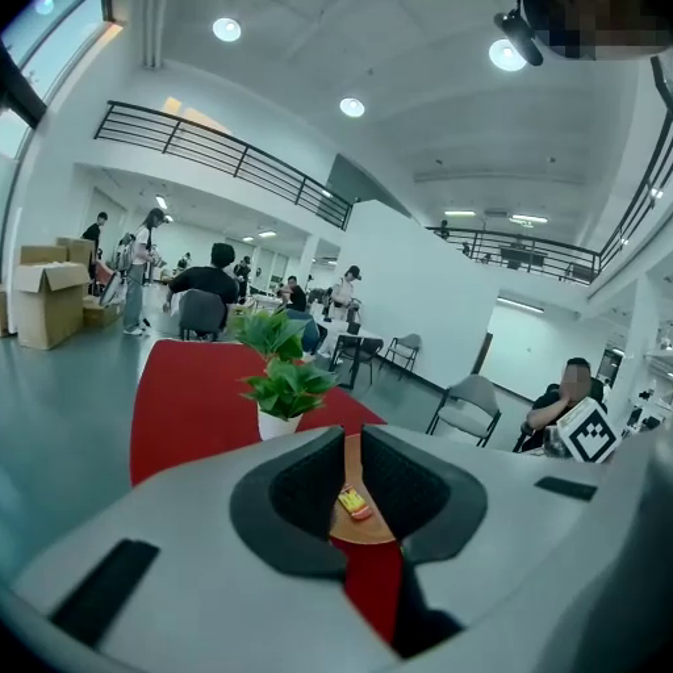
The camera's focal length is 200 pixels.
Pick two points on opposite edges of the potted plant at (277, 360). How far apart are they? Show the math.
Physical size ≈ 24.3 cm
Edges: (258, 313), (301, 416)
Size in the image = √((301 - 258)² + (416 - 313)²) = 112 px
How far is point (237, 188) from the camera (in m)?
2.96
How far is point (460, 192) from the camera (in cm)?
470.4
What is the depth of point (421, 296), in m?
3.46
